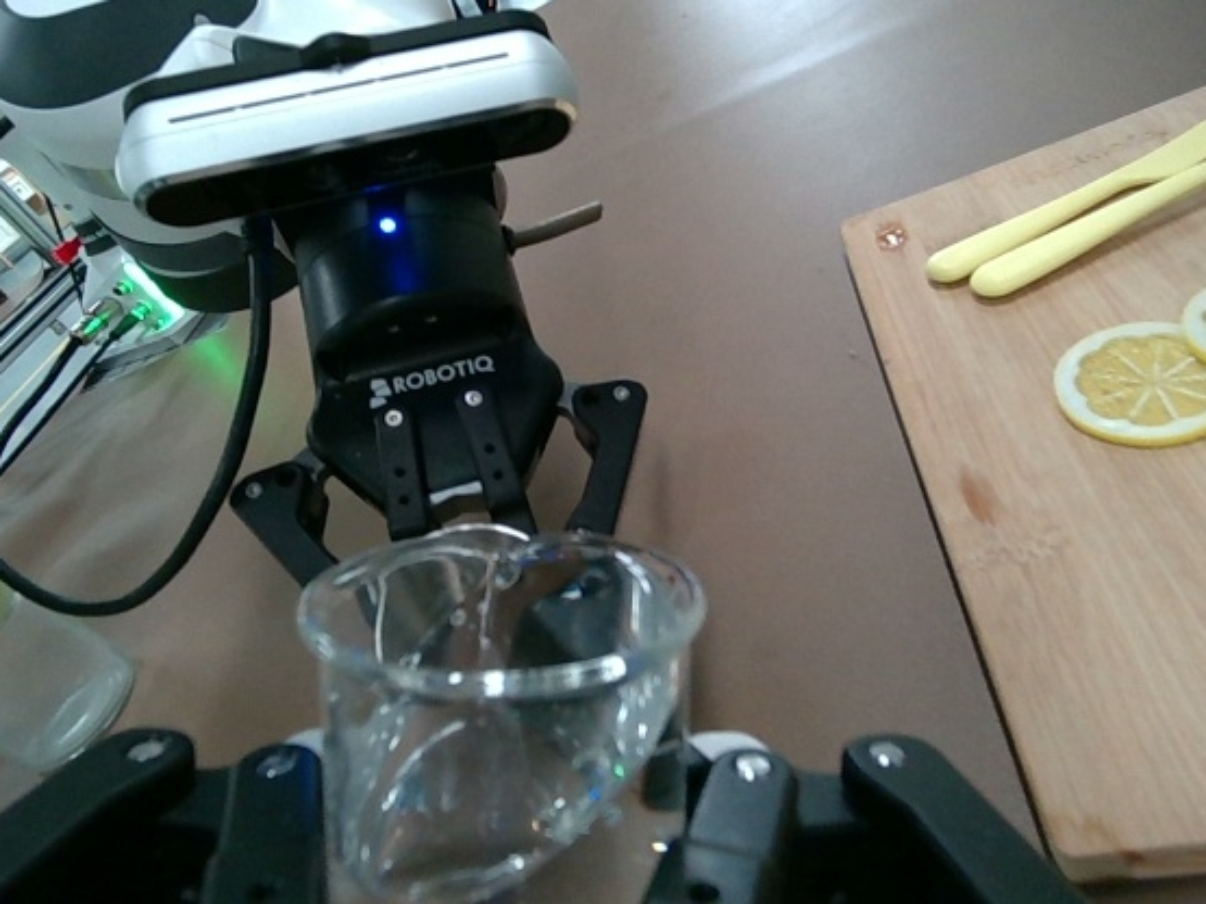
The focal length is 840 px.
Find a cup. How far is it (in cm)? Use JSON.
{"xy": [513, 774], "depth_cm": 11.9}
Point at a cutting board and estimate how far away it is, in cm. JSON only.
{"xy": [1117, 572], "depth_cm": 24.8}
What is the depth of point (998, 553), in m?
0.270
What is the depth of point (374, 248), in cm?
24.9
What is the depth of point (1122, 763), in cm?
21.1
